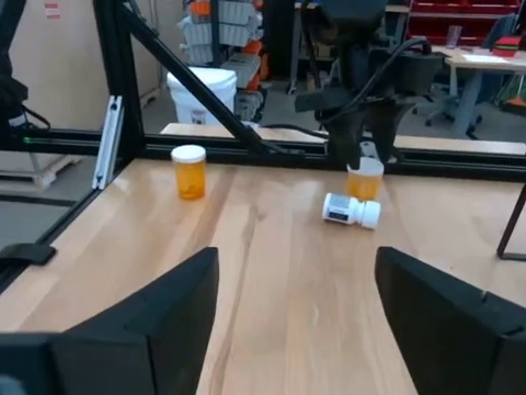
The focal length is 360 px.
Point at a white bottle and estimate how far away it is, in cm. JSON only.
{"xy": [344, 210], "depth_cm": 43.8}
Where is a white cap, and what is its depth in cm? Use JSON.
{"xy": [186, 154], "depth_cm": 47.6}
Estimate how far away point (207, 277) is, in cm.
8.9
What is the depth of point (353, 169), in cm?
45.1
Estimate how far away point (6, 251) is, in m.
0.383
